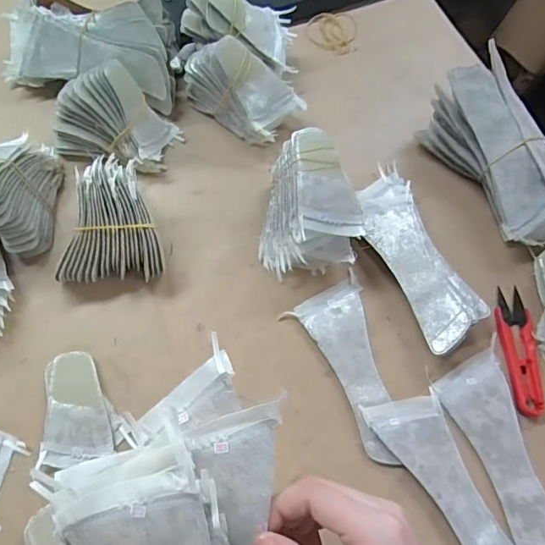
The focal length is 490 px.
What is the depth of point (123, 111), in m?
0.443
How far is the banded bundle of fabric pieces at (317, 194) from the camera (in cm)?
45.0
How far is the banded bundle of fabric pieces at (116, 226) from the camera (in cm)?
44.8
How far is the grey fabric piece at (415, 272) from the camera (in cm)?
45.6
